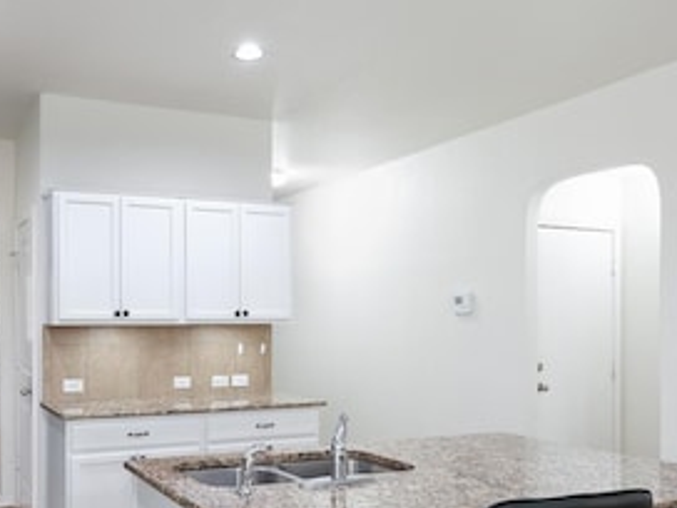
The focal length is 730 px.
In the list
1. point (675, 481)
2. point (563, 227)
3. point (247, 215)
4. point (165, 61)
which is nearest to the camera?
point (675, 481)

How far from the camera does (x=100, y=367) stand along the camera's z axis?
13.8 feet

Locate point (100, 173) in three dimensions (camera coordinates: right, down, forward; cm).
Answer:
(-142, -48, 423)

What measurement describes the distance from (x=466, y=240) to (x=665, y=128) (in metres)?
1.42

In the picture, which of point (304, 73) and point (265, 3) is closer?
point (265, 3)

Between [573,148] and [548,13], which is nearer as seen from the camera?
[548,13]

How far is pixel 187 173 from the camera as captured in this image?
4567 mm

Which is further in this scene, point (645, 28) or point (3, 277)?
point (3, 277)

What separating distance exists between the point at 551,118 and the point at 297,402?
2.22m

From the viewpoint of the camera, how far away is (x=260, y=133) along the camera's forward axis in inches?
192

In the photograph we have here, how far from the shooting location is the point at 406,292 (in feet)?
18.7

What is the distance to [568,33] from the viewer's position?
3.65m

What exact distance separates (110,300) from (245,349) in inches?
42.4

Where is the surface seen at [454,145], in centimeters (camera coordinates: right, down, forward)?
(74, -72, 539)

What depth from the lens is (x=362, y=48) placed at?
3690 mm

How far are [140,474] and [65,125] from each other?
270cm

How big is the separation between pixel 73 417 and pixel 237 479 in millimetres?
1589

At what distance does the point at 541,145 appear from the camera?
474cm

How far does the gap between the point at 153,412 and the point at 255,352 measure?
3.87ft

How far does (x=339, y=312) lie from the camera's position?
6.47 metres

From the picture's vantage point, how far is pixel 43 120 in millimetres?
4065

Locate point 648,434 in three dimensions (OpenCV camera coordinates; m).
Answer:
(2.09, 1.28, 5.49)

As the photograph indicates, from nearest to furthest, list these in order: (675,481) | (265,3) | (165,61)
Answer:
(675,481) < (265,3) < (165,61)
